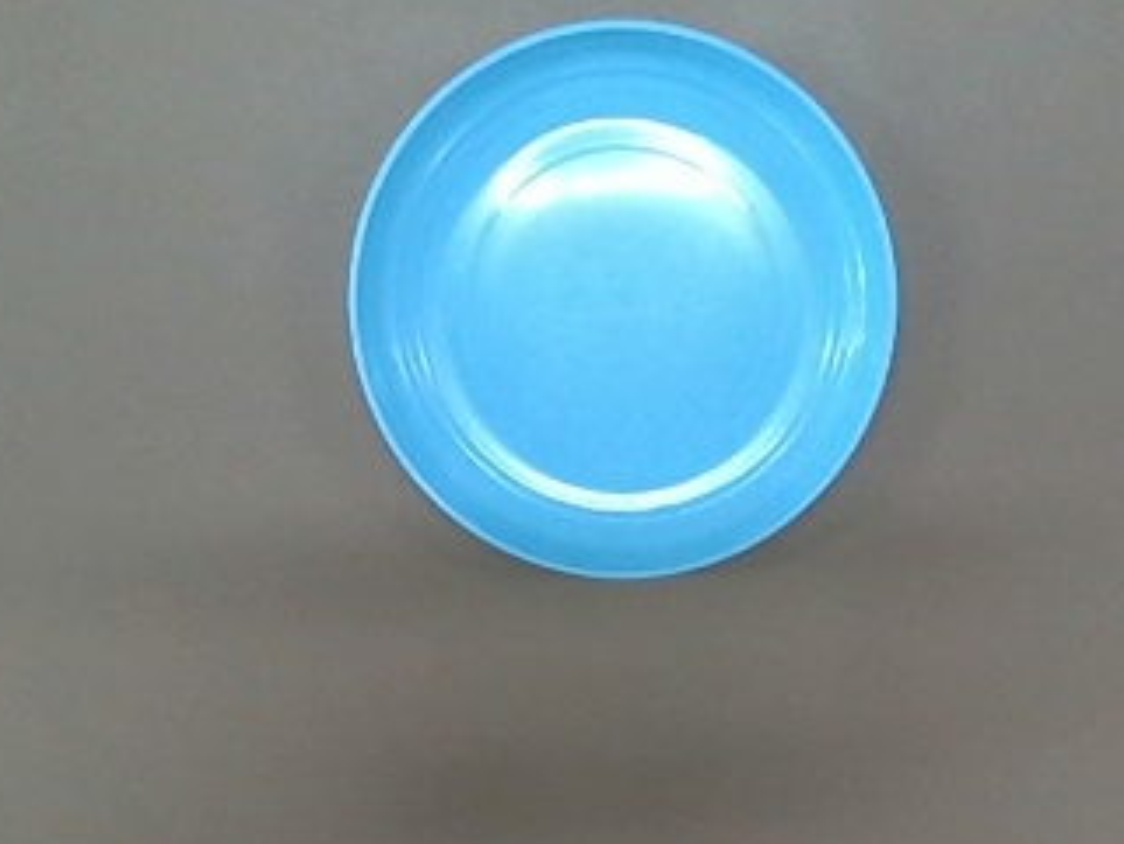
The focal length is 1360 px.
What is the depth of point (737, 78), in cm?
47.3
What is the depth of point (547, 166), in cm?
49.3
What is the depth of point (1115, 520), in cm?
53.5
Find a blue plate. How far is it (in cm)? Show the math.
Pixel: (625, 292)
Endpoints: (623, 22), (623, 576)
Apparent size = 576 - 22 = 554 px
Actual size ≈ 19.6 cm
Distance from the camera = focal length · actual size / apparent size = 1360 · 19.6 / 554 = 48.1 cm
